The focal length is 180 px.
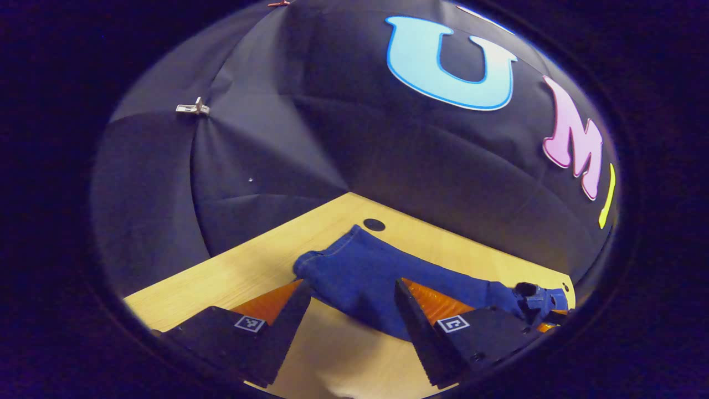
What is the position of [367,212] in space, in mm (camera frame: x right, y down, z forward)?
(32, 27, 428)

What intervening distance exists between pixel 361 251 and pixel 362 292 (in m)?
0.09

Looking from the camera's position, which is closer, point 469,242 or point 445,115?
point 445,115

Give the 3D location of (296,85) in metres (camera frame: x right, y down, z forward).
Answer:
(-0.150, -0.343, 0.344)

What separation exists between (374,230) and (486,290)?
0.906 ft

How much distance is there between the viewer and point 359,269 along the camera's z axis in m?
0.24

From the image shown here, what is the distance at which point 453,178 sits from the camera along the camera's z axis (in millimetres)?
346

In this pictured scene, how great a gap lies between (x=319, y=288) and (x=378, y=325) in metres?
0.09

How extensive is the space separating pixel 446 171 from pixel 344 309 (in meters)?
0.35

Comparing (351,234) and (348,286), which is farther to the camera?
(351,234)

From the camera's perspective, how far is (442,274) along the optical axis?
262 mm

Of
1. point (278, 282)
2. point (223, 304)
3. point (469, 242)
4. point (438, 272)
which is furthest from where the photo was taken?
point (469, 242)

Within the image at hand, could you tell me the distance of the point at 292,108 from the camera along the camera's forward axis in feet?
1.25

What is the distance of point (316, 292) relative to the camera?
7.58 inches

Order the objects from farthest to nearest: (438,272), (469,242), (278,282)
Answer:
1. (469,242)
2. (438,272)
3. (278,282)

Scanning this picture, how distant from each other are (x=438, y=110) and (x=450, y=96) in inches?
1.75

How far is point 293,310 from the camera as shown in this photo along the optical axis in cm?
10.0

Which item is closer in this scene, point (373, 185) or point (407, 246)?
point (407, 246)

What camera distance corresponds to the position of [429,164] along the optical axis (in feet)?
1.17

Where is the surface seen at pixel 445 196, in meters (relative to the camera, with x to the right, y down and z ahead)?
(0.217, -0.017, 0.381)

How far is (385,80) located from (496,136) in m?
0.26

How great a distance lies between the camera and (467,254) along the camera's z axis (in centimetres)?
33.9

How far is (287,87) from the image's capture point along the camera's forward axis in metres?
0.34
